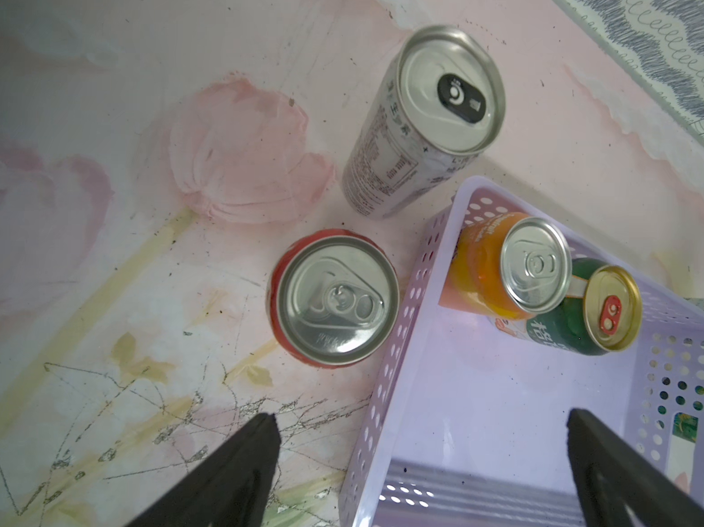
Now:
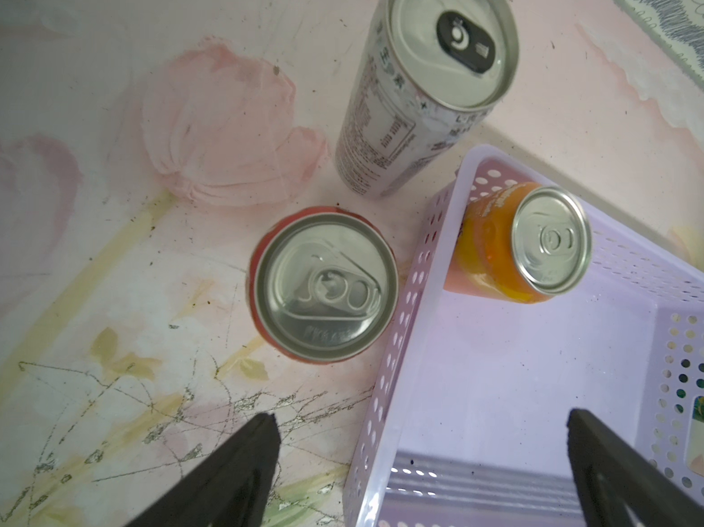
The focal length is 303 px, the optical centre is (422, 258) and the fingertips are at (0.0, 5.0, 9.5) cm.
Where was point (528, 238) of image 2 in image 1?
[515, 262]
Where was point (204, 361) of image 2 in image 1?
[214, 367]
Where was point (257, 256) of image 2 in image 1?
[280, 271]
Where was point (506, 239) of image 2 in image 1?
[495, 263]
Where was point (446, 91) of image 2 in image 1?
[444, 138]
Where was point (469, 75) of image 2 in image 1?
[464, 125]
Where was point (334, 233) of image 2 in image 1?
[345, 253]
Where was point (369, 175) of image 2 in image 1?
[373, 199]
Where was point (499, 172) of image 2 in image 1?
[490, 200]
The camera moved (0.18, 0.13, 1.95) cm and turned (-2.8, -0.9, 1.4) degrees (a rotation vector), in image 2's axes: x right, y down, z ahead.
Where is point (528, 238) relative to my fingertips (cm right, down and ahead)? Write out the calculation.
Same point in image 1: (515, 262)
Lens distortion: small
Without the rotation = (515, 262) rotated by (2.8, 0.9, -1.4) degrees = (520, 245)
Disparity in x = 520 - 528 = -8 px, too small to triangulate
Depth: about 15.6 cm
Right of the camera = (x - centre x) * depth / focal length = (528 - 422) * 15.6 / 303 = 5.5 cm
Down from the camera = (y - centre y) * depth / focal length = (238 - 258) * 15.6 / 303 = -1.0 cm
Offset = (right, down, depth) - fingertips = (5.5, -1.0, 15.6) - (0.0, 5.0, 9.5) = (5.5, -6.0, 6.1) cm
Between the fingers? no
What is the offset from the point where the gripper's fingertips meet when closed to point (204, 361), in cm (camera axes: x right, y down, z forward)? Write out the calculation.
Same point in image 1: (214, 367)
Lens distortion: small
Without the rotation = (214, 367) rotated by (2.8, 0.9, -1.4) degrees = (227, 354)
Disparity in x = 227 - 204 = 23 px
Pixels from centre = 227 - 422 = -195 px
Depth = (focal length * move right - pixels from centre * move ahead) / disparity = (303 * 0.18 - (-195) * 1.95) / 23 = (54.54 - (-380.25)) / 23 = 434.79 / 23 = 18.9 cm
Right of the camera: about -13.6 cm
Down from the camera: about 6.1 cm
Offset = (right, down, depth) - fingertips = (-13.6, 6.1, 18.9) - (0.0, 5.0, 9.5) = (-13.6, 1.1, 9.4) cm
Between the fingers? no
